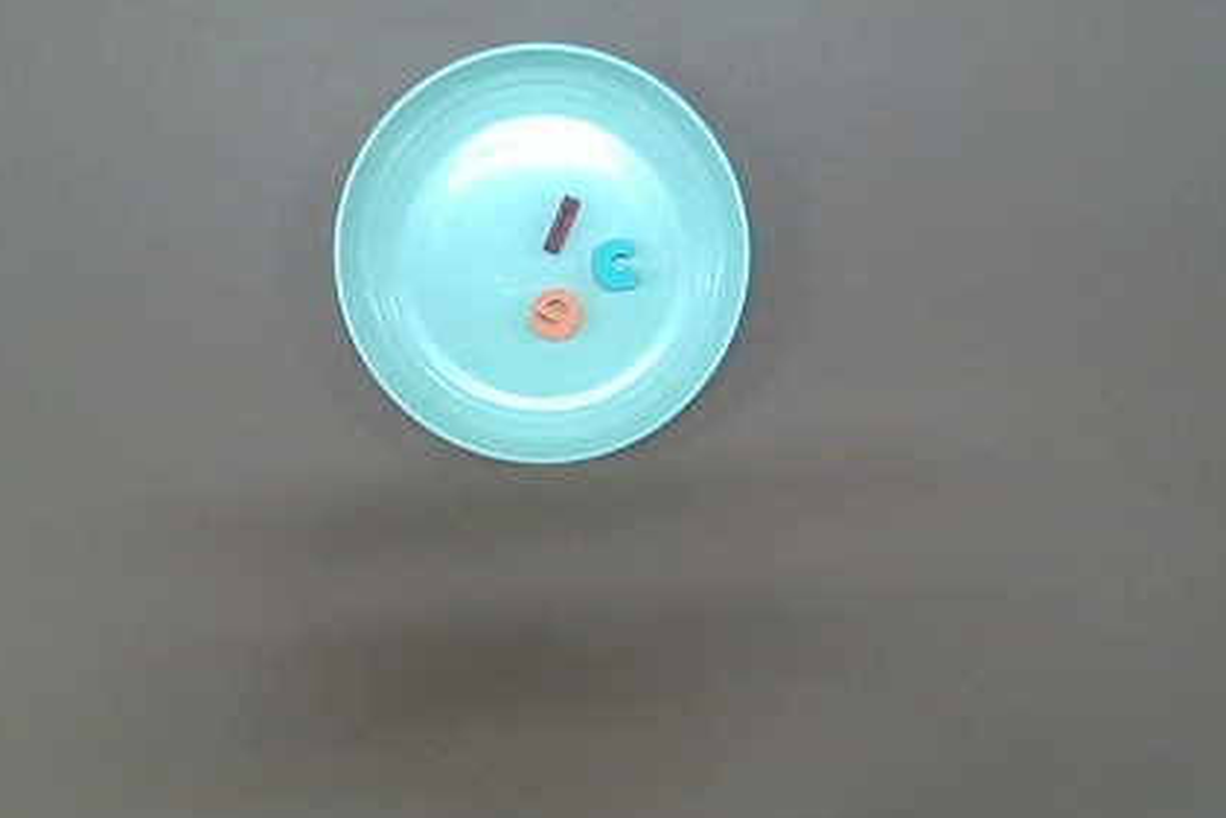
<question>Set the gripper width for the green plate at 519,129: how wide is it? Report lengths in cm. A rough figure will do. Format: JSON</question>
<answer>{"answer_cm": 20}</answer>
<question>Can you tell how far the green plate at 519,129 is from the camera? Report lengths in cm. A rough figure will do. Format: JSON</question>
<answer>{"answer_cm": 54}</answer>
